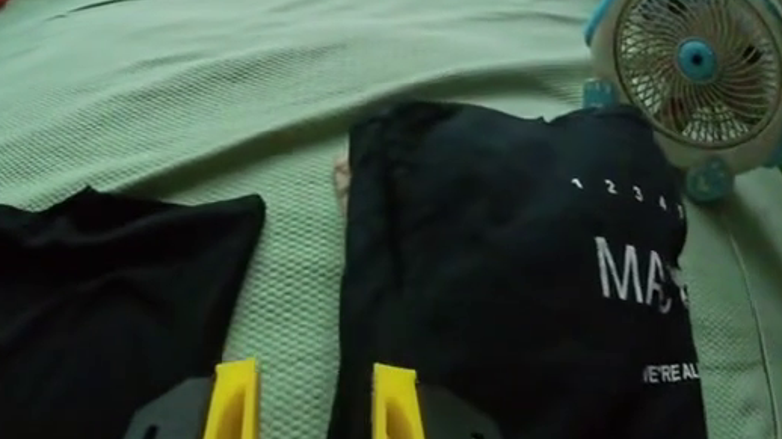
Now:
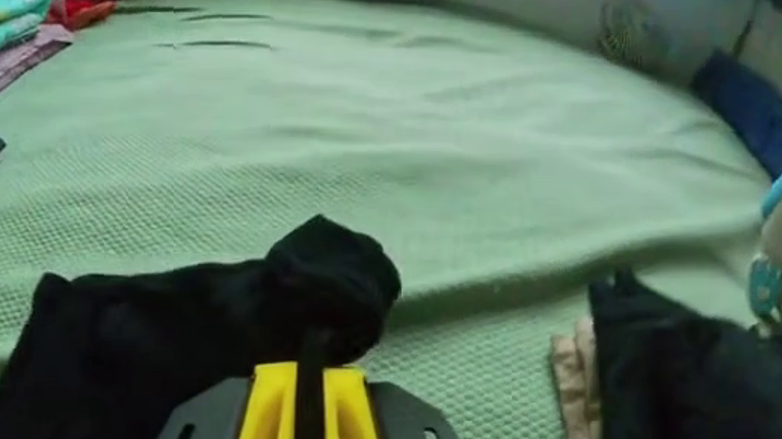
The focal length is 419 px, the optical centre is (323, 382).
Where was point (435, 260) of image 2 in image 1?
[251, 128]
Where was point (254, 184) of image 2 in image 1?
[121, 108]
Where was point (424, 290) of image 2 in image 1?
[231, 146]
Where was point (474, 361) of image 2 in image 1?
[271, 186]
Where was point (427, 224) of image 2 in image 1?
[250, 104]
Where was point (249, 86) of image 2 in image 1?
[123, 35]
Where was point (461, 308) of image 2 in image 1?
[263, 154]
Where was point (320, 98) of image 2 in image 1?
[180, 31]
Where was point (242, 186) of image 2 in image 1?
[112, 111]
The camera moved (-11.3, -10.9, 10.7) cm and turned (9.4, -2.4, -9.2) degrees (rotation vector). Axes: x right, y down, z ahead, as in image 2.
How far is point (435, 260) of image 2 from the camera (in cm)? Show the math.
Match in image 1: (251, 128)
Lens distortion: too large to triangulate
Depth by eye ≈ 33.2 cm
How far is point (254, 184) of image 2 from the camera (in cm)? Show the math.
Match in image 1: (121, 108)
Lens distortion: too large to triangulate
Depth by eye ≈ 37.1 cm
